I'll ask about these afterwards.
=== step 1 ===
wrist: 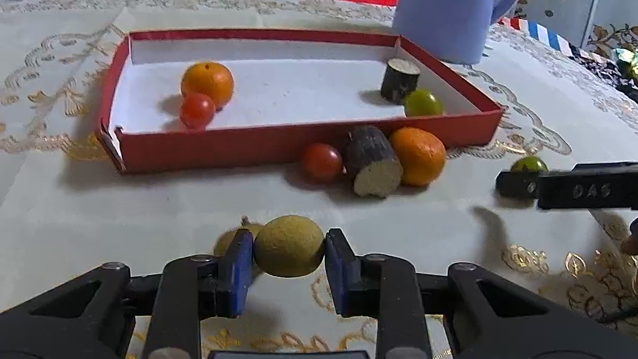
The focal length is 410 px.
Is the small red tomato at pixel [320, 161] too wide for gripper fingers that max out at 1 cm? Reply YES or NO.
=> YES
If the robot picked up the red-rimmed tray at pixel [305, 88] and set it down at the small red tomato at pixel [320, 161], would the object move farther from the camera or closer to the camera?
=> closer
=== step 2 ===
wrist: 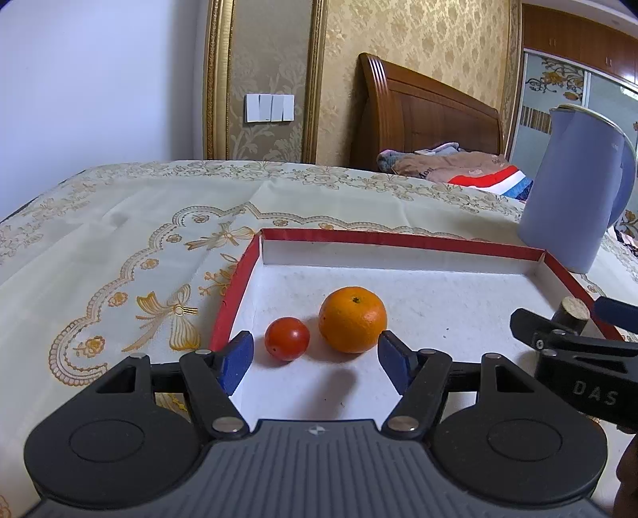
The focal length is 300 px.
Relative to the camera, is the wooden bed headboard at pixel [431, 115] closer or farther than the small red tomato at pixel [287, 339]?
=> farther
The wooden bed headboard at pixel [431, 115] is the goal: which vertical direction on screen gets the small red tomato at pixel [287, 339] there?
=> up
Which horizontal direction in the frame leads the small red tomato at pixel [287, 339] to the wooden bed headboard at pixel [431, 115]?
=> right
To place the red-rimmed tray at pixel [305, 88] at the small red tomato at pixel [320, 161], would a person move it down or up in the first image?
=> down
